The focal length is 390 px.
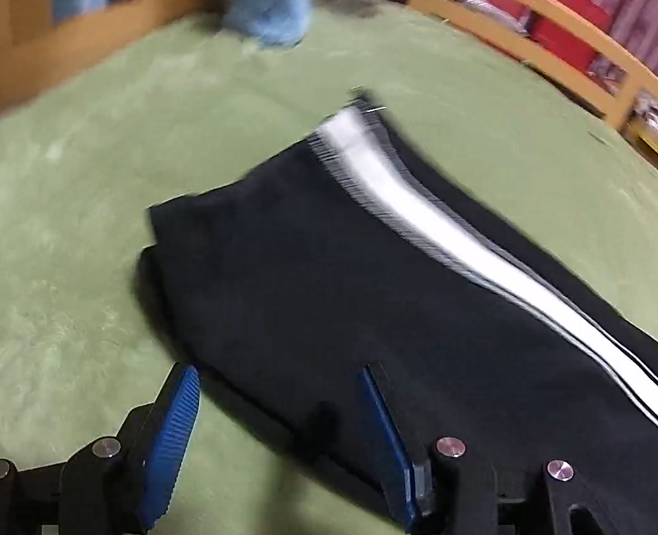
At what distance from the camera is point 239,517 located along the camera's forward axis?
5.07 inches

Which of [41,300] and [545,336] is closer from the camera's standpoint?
[41,300]

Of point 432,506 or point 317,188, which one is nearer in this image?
point 432,506

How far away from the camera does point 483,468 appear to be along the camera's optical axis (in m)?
0.07

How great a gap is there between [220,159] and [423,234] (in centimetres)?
15.7

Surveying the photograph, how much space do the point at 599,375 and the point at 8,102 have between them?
0.56m

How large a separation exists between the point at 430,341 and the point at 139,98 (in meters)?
0.31

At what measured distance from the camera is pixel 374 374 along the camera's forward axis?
0.350 ft

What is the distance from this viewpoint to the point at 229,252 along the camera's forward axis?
0.20 metres

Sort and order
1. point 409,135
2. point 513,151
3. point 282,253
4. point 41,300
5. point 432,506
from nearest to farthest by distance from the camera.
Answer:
point 432,506, point 41,300, point 282,253, point 409,135, point 513,151

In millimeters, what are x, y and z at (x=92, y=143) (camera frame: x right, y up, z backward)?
(-174, 95, -242)

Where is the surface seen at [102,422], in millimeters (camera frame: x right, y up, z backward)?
(-93, -65, -133)

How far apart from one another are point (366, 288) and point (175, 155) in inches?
6.72

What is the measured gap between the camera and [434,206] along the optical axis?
281 millimetres

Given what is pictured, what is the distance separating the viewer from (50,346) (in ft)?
0.47

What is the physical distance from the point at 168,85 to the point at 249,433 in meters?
0.33

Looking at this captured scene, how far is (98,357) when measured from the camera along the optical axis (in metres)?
0.15

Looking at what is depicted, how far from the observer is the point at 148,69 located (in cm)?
34.4

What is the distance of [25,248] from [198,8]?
0.49m

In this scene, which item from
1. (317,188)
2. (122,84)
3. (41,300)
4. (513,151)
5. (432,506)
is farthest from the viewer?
(513,151)

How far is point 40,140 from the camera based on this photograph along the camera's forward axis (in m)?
0.23

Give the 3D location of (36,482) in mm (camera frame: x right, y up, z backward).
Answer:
(-60, -46, -56)

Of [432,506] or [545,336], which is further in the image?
[545,336]
